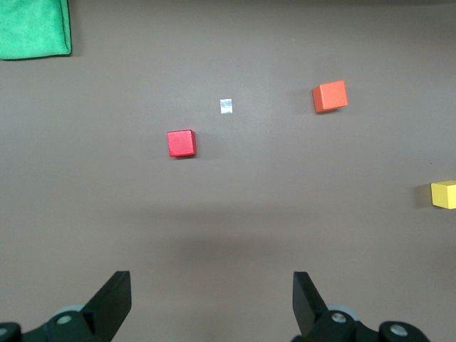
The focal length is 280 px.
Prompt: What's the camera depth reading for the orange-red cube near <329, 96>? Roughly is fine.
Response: 535 millimetres

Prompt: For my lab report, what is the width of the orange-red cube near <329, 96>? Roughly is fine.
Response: 64 millimetres

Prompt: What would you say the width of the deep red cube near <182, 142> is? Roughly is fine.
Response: 53 millimetres

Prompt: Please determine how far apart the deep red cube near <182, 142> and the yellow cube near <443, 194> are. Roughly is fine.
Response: 553 millimetres

